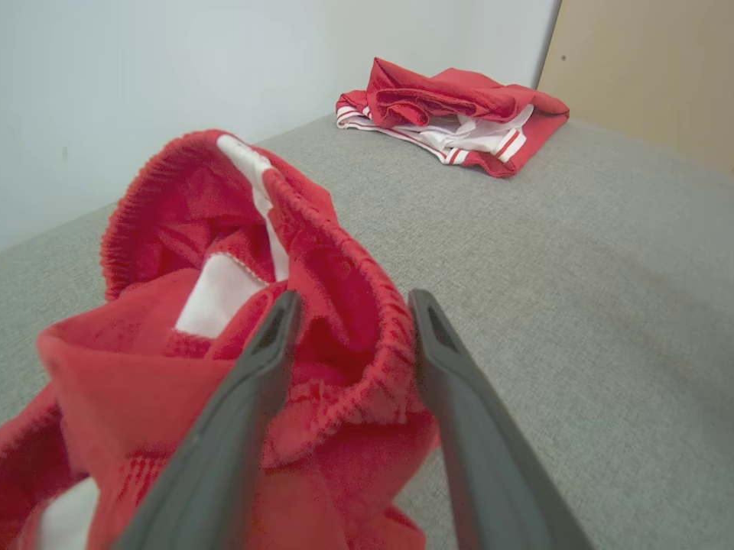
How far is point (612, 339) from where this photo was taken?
211mm

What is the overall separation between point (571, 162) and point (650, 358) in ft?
0.747

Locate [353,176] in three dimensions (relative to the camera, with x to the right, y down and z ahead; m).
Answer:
(-0.012, -0.086, 0.325)

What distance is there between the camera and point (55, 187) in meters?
0.402

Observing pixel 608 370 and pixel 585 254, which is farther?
pixel 585 254

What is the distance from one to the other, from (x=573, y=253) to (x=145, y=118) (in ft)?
1.618

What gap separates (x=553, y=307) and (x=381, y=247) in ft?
0.369

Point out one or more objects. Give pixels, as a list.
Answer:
- ribbed waistband (388, 336)

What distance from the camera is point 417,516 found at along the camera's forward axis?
138mm

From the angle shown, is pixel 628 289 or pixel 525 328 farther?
pixel 628 289

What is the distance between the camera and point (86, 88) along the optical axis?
0.387 metres

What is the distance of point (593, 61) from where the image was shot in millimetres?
976

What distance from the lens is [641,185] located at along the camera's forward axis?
1.125 feet

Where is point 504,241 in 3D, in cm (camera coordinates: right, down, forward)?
(9.7, -2.4, 26.5)

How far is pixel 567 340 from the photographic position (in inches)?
8.17

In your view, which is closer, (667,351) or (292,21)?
(667,351)

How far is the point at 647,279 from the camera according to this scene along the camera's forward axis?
25.1 centimetres

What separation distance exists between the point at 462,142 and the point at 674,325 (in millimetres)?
220
